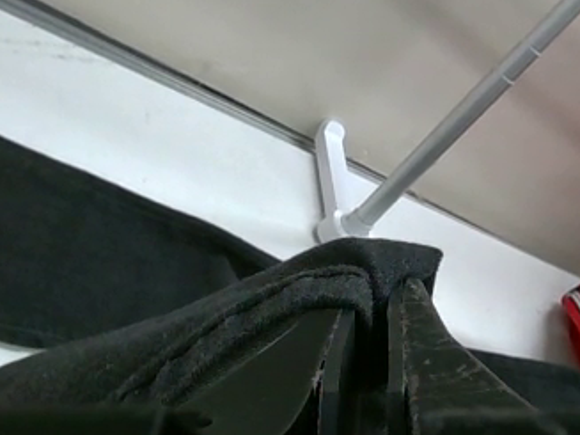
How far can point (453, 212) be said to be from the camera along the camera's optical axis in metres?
0.974

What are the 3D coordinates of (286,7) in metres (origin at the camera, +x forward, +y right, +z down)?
(0.760, -0.003, -0.227)

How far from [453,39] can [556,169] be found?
10.56 inches

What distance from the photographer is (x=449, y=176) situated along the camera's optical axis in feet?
3.054

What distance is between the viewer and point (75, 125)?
2.170 ft

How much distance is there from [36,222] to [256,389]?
509mm

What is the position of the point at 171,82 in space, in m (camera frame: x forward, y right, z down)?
(0.787, -0.127, -0.147)

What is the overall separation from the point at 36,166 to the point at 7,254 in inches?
3.87

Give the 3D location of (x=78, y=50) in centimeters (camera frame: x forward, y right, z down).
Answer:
(73.9, -21.0, -16.9)

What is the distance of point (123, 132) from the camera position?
27.11 inches

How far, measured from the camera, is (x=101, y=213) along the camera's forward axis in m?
0.600

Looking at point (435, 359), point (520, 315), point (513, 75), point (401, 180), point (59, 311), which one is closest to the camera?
point (435, 359)

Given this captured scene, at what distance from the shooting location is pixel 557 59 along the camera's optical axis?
0.808m

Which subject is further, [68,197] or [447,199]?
[447,199]

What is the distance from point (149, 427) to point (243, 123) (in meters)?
0.782

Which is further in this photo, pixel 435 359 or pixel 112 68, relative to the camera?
pixel 112 68

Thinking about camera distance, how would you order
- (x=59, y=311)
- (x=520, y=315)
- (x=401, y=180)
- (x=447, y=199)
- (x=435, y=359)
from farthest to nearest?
(x=447, y=199), (x=520, y=315), (x=401, y=180), (x=59, y=311), (x=435, y=359)

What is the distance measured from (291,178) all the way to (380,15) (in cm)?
20.7

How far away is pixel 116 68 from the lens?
753mm

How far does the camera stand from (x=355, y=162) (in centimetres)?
91.0

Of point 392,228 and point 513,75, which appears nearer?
point 513,75

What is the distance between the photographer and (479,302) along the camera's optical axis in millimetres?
814

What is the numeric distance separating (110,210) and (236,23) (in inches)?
10.99
